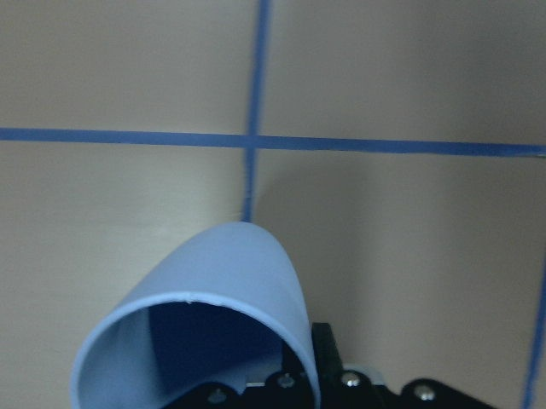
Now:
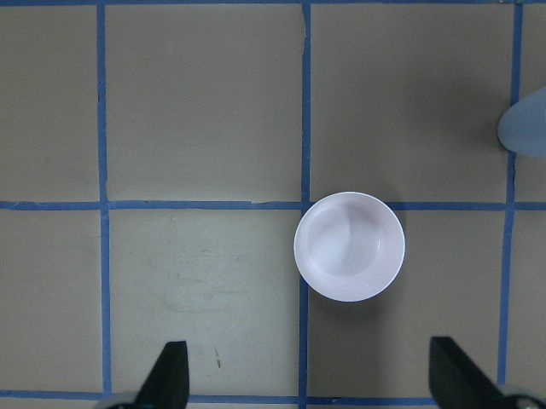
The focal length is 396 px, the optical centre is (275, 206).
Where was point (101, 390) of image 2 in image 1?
out of view
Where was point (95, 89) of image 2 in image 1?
out of view
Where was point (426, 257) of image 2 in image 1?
out of view
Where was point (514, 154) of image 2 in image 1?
out of view
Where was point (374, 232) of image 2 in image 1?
out of view
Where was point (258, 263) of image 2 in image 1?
out of view
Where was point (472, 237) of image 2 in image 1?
out of view
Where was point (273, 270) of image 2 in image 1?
out of view
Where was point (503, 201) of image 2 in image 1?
out of view
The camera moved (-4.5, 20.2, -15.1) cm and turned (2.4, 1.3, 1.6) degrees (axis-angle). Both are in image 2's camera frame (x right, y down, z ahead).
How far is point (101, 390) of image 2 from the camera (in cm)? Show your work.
Match in image 1: out of view, so can't triangulate
Depth ≈ 48.8 cm
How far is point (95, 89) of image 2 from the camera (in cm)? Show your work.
Match in image 1: out of view, so can't triangulate
Depth ≈ 46.7 cm
